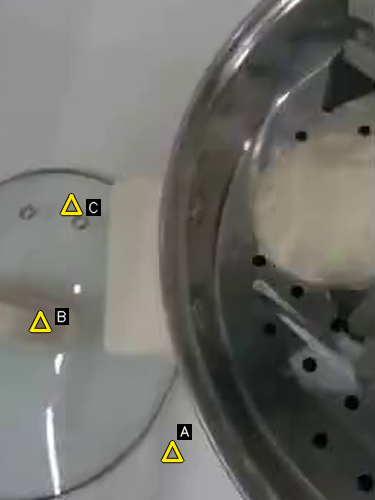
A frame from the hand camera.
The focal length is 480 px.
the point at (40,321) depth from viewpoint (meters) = 0.39
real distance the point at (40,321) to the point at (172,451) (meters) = 0.15
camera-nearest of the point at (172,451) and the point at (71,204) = point at (172,451)
